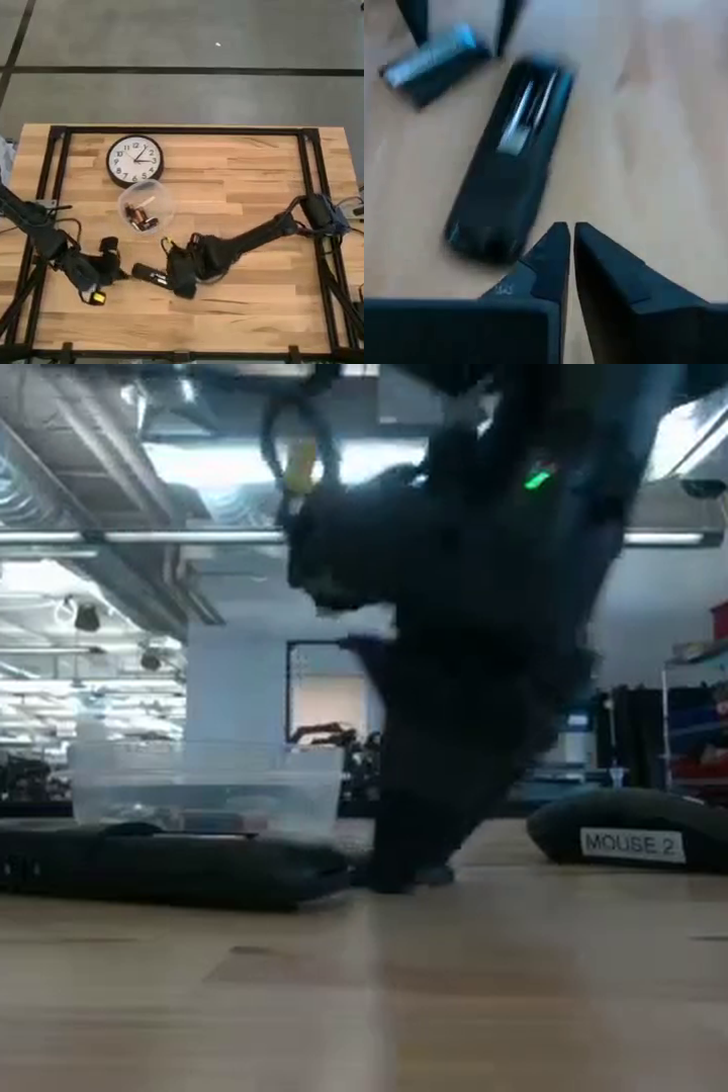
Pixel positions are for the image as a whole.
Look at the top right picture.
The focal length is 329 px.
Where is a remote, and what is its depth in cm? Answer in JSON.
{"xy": [507, 156], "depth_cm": 18.2}
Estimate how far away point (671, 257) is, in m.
0.17
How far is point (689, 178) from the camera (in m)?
0.20
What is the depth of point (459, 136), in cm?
20.3
